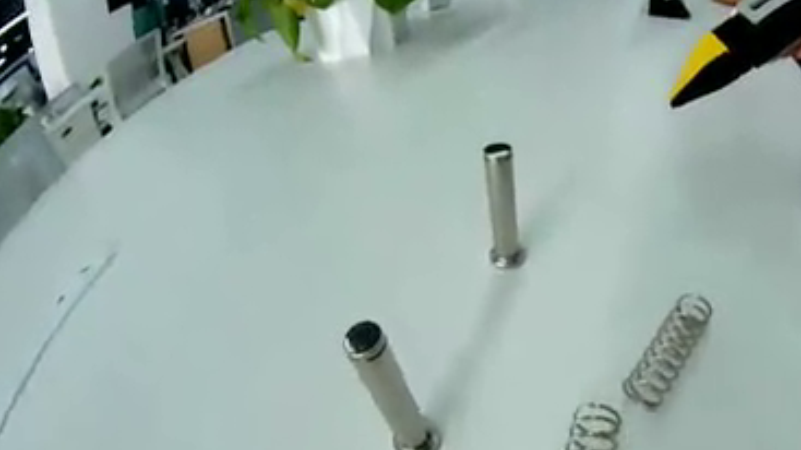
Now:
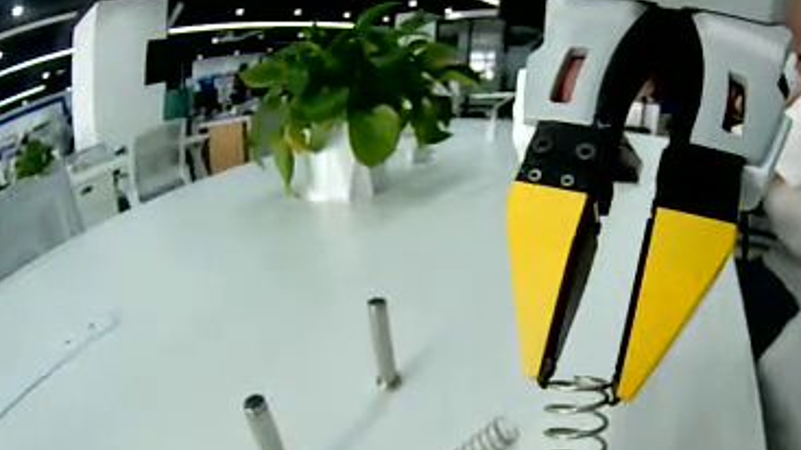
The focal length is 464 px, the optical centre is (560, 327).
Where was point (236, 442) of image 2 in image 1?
[309, 382]
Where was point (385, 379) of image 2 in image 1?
[503, 253]
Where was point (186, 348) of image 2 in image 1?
[206, 263]
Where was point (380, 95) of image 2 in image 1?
out of view
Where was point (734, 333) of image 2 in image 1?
out of view
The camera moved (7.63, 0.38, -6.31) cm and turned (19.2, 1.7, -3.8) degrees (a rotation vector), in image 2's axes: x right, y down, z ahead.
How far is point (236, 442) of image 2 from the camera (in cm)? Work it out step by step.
Match in image 1: (309, 382)
Lens distortion: too large to triangulate
Depth ≈ 21.5 cm
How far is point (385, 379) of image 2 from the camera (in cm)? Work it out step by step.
Match in image 1: (503, 253)
Lens distortion: too large to triangulate
Depth ≈ 27.1 cm
